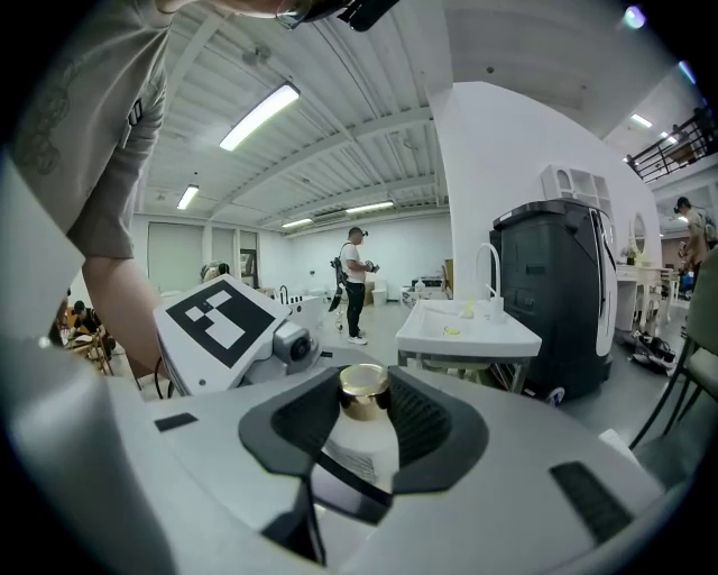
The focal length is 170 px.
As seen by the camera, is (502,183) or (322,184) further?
(322,184)

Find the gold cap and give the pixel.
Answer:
(362, 391)

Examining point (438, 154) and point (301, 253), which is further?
point (301, 253)

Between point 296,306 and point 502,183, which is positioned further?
point 296,306

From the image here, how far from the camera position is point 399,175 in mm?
2979

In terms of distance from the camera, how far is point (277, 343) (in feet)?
0.406

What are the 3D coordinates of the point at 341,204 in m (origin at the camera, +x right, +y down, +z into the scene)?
(-0.562, -2.263, 4.329)

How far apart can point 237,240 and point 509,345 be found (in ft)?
20.352

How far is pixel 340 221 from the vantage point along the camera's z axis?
4.802 meters

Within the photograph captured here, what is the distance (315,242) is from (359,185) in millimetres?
2512

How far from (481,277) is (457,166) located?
852 millimetres

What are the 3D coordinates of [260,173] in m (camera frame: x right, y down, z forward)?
(-1.821, -2.061, 2.447)

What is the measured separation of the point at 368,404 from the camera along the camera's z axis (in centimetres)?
9.2

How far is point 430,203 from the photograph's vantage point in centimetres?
407.9

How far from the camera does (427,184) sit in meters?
2.949

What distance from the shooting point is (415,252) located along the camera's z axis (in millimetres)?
4515

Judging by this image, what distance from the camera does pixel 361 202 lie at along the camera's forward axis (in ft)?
13.556

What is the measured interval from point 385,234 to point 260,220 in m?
3.947
